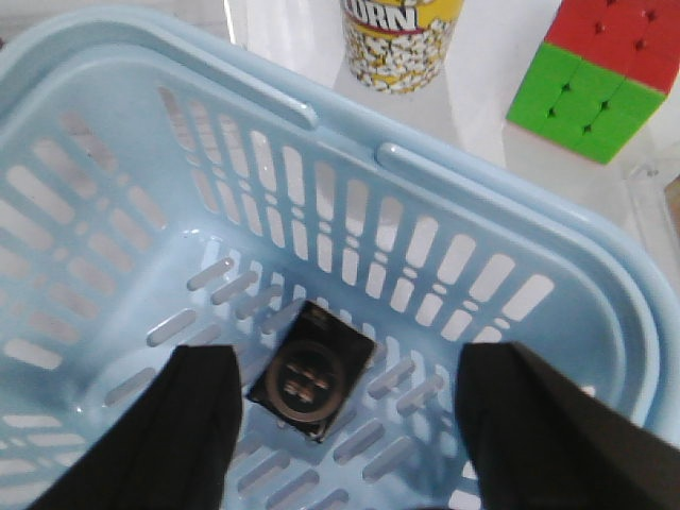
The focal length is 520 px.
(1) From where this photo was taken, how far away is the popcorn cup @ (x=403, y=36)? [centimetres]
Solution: about 38.4 cm
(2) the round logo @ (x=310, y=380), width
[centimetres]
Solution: about 5.0 cm
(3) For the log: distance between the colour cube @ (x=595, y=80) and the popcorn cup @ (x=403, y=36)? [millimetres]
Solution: about 138 mm
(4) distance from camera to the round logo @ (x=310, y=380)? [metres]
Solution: about 0.340 m
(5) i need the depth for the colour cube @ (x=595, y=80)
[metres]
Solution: about 0.367 m
